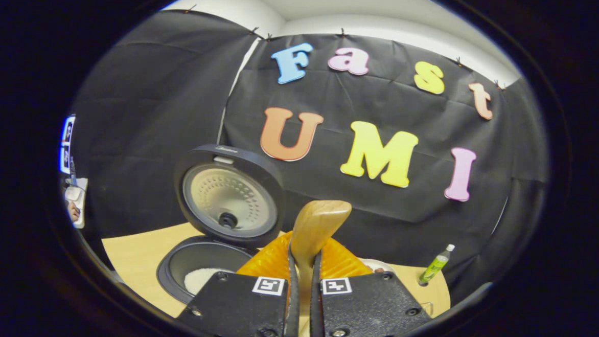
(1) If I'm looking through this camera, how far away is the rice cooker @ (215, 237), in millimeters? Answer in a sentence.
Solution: Looking through the camera, the rice cooker @ (215, 237) is about 316 mm away.
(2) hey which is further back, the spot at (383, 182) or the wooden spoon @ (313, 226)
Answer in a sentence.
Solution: Of the pair the spot at (383, 182) and the wooden spoon @ (313, 226), the one farther out is the spot at (383, 182).
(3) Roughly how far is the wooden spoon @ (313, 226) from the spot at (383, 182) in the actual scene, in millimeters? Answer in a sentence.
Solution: Measured point to point, the wooden spoon @ (313, 226) and the spot at (383, 182) are 759 mm apart.
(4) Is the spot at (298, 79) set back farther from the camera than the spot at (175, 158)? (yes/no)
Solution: Yes
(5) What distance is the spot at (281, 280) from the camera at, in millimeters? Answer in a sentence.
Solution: The camera is separated from the spot at (281, 280) by 65 mm.
